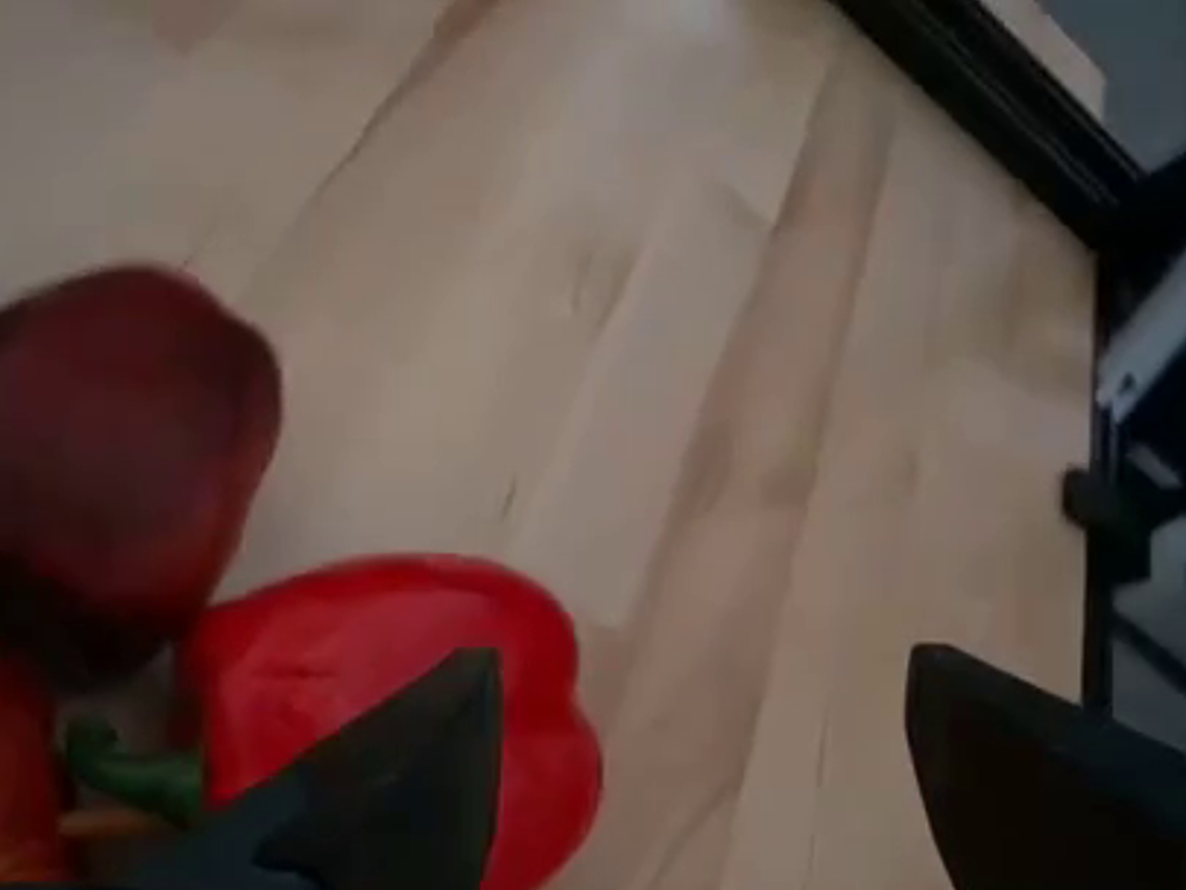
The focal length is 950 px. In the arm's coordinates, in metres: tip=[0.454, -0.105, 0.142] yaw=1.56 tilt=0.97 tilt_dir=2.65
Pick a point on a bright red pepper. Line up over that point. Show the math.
Bright red pepper: pixel (352, 642)
Where the gripper would land: (335, 846)
Offset right in the image ≈ -0.023 m
Offset up in the image ≈ 0.021 m
Image right, in the arm's axes = (cos(yaw), sin(yaw)) = (cos(1.56), sin(1.56)) = (0.011, 1.000)
Image up, in the arm's axes = (-sin(yaw), cos(yaw)) = (-1.000, 0.011)
Move = offset right × image right + offset up × image up = -0.023 × (0.011, 1.000) + 0.021 × (-1.000, 0.011) = (-0.021, -0.023) m
Goal = tip + move = (0.454, -0.105) + (-0.021, -0.023) = (0.433, -0.128) m
Distance to move = √((-0.021)² + (-0.023)²) = 0.031 m
Lined up before the move (within 0.02 m)? 0.031 ≥ 0.02, so no
